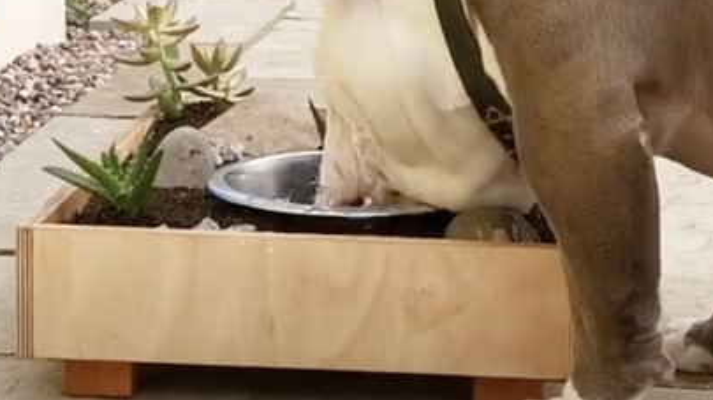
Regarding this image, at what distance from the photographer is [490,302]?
2685 mm

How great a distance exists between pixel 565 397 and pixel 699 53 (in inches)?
20.6

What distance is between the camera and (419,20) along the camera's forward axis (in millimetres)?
2660

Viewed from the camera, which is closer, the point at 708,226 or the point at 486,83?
the point at 486,83

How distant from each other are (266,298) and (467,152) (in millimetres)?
368

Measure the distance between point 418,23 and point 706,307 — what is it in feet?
3.07

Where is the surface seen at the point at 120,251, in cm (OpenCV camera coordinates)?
(-34, 7, 270)

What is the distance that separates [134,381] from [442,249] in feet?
1.72

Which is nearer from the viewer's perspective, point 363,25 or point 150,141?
point 363,25

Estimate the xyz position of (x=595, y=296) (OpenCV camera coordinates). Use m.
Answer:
(0.33, 0.13, 2.49)

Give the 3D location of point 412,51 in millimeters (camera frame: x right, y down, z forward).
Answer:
(82, -214, 2666)

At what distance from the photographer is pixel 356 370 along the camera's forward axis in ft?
9.08

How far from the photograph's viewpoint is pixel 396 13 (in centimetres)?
269

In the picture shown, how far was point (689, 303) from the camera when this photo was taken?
3299mm

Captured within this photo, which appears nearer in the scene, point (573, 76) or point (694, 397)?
point (573, 76)

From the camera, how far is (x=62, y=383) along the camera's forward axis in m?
2.84

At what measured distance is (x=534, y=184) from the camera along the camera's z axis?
251 centimetres

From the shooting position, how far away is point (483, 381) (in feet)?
9.06

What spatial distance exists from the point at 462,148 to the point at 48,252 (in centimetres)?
63

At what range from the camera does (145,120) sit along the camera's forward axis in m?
3.59

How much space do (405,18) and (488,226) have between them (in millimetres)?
355

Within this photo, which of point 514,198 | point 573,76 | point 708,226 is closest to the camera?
point 573,76

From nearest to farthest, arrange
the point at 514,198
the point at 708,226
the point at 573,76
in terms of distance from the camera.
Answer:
the point at 573,76 < the point at 514,198 < the point at 708,226
